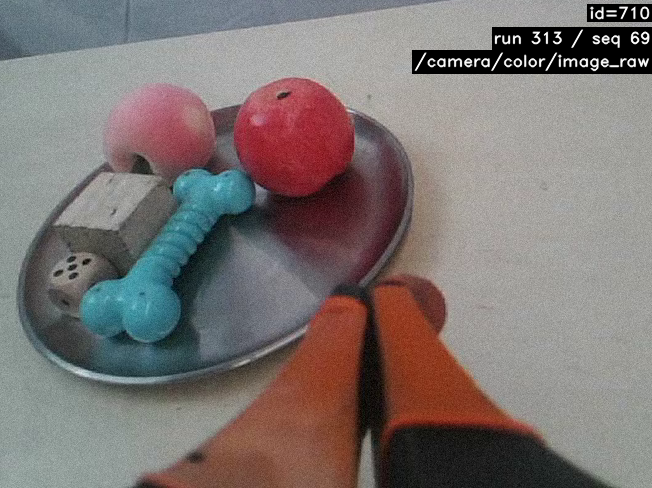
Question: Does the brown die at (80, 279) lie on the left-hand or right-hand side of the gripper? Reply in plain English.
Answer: Left, no doubt.

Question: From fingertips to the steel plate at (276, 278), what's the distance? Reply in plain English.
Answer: About 261 millimeters.

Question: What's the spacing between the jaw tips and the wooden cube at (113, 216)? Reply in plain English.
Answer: Estimated at 295 millimeters.

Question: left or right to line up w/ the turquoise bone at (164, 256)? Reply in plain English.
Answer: Left, I think.

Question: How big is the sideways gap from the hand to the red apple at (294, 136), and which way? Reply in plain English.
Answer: 46 millimeters to the left to line up with the red apple at (294, 136).

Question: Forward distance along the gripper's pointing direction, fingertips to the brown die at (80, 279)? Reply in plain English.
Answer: Approx. 216 millimeters.

